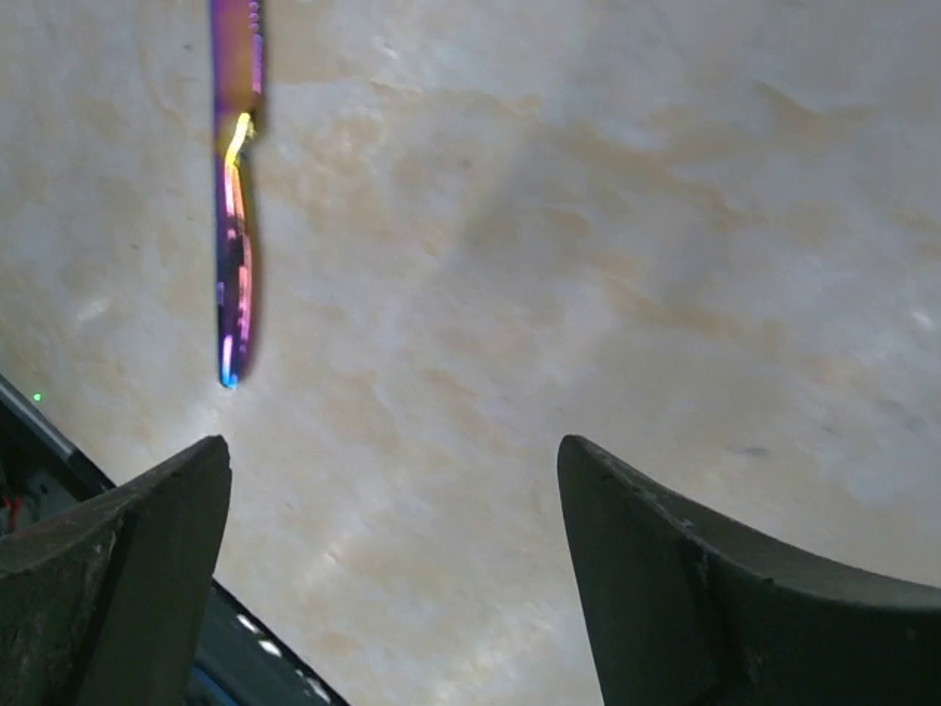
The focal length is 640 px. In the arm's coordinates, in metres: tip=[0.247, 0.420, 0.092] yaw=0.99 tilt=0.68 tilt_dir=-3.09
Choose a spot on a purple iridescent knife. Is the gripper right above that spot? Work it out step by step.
Purple iridescent knife: pixel (243, 47)
Spot straight below the gripper: (491, 354)
Error right in the image ≈ -0.088 m
Error up in the image ≈ 0.095 m
Image right, in the arm's axes = (cos(yaw), sin(yaw)) = (cos(0.99), sin(0.99)) = (0.549, 0.836)
Image up, in the arm's axes = (-sin(yaw), cos(yaw)) = (-0.836, 0.549)
Move = error right × image right + error up × image up = -0.088 × (0.549, 0.836) + 0.095 × (-0.836, 0.549) = (-0.128, -0.021) m
Goal = tip + move = (0.247, 0.420) + (-0.128, -0.021) = (0.119, 0.399) m
Length of the move = √((-0.128)² + (-0.021)²) = 0.130 m
Lined up (within 0.02 m)? 0.130 ≥ 0.02, so no
